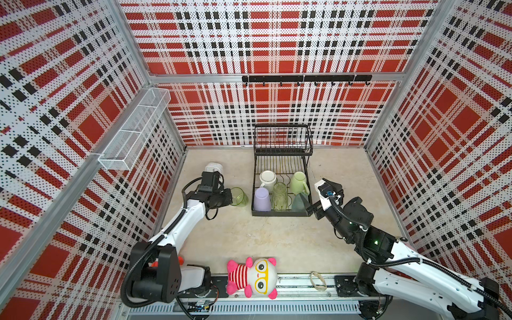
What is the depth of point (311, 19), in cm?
75.2
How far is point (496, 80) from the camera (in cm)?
56.9
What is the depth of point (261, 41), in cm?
80.8
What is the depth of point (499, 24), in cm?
56.2
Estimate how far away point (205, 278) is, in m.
0.66
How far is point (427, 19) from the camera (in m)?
0.76
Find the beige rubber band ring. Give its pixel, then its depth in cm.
(320, 288), 73.1 cm
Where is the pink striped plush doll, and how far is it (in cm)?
(259, 276), 70.2 cm
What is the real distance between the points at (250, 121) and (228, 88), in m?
0.23
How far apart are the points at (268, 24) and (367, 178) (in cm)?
88.7
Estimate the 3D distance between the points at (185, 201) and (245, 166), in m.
0.60
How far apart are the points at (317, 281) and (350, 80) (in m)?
0.88
